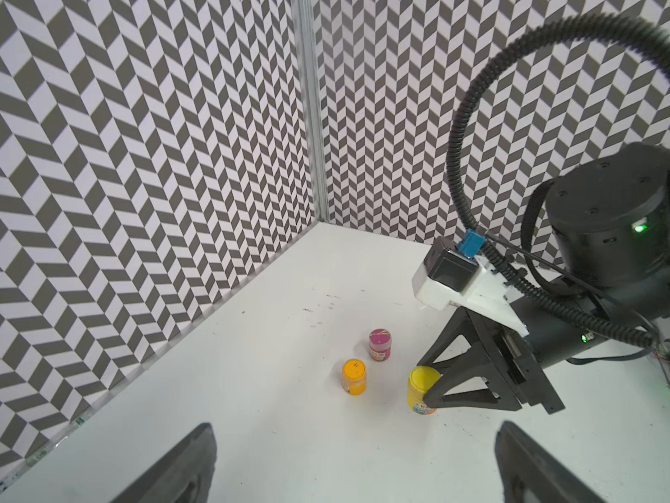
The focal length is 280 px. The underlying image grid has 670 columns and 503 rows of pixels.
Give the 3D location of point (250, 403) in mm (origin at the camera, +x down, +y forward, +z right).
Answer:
(201, 383, -118)

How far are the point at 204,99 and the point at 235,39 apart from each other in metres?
0.122

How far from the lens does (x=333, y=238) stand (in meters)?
0.743

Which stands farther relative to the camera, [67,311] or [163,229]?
[163,229]

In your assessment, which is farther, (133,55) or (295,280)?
(295,280)

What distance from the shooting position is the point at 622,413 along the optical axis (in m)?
0.333

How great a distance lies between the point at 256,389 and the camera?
0.400 meters

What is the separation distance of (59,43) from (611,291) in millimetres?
556

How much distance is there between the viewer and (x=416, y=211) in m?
0.721

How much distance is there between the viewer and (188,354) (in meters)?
0.458

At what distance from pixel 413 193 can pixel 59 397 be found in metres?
0.726

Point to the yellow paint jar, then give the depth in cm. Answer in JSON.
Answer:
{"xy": [416, 396], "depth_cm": 27.7}

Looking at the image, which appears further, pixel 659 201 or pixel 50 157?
pixel 50 157

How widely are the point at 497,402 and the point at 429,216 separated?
1.719ft

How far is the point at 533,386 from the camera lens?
0.212 m

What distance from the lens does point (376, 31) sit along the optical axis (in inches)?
23.21

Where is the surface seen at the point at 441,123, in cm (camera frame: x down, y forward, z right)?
(-25.1, 60.6, 22.6)

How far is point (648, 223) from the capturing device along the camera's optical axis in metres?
0.161
